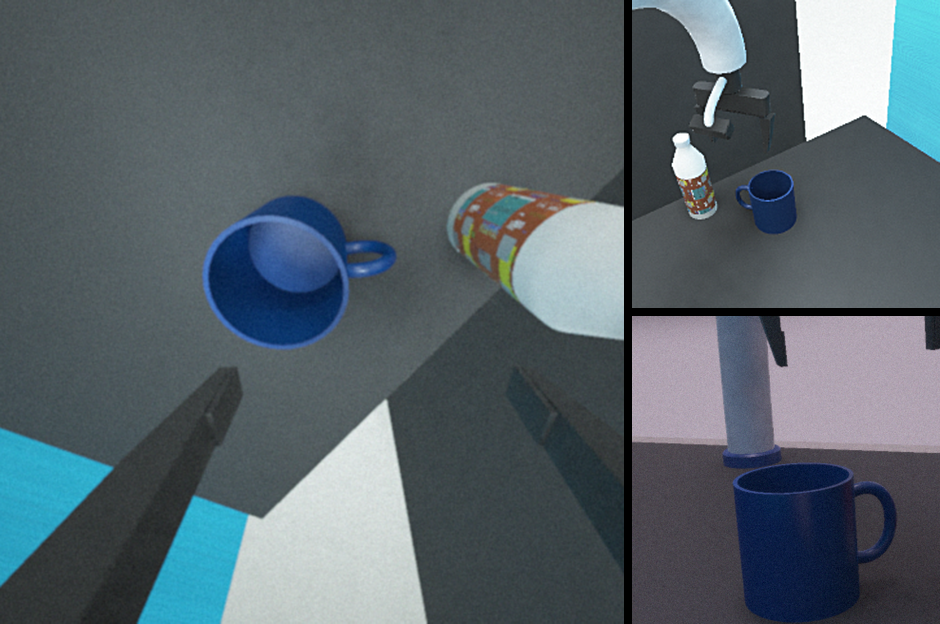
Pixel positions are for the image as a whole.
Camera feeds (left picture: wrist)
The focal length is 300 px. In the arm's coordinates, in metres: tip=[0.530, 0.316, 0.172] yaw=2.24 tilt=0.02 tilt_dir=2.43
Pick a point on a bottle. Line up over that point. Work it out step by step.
Bottle: at (610, 277)
Where the gripper would land: (356, 251)
Gap right in the image ≈ 0.094 m
Gap up in the image ≈ 0.035 m (measured in the arm's xy plane; from this camera angle, the point appears below the landing spot)
Image right, in the arm's axes = (cos(yaw), sin(yaw)) = (cos(2.24), sin(2.24)) = (-0.620, 0.784)
Image up, in the arm's axes = (-sin(yaw), cos(yaw)) = (-0.784, -0.620)
Move = gap right × image right + gap up × image up = 0.094 × (-0.620, 0.784) + 0.035 × (-0.784, -0.620) = (-0.086, 0.052) m
Target = tip + move = (0.530, 0.316) + (-0.086, 0.052) = (0.444, 0.368) m
Length of the move = √((-0.086)² + 0.052²) = 0.100 m
Lined up already (within 0.02 m)? 0.100 ≥ 0.02, so no
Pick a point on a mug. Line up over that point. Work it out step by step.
Mug: at (286, 273)
Where the gripper would land: (356, 251)
Gap right in the image ≈ -0.065 m
Gap up in the image ≈ -0.020 m
Image right, in the arm's axes = (cos(yaw), sin(yaw)) = (cos(2.24), sin(2.24)) = (-0.620, 0.784)
Image up, in the arm's axes = (-sin(yaw), cos(yaw)) = (-0.784, -0.620)
Move = gap right × image right + gap up × image up = -0.065 × (-0.620, 0.784) + (-0.020) × (-0.784, -0.620) = (0.056, -0.039) m
Target = tip + move = (0.530, 0.316) + (0.056, -0.039) = (0.586, 0.277) m
Length of the move = √(0.056² + (-0.039)²) = 0.068 m
Lined up already (within 0.02 m)? 0.068 ≥ 0.02, so no
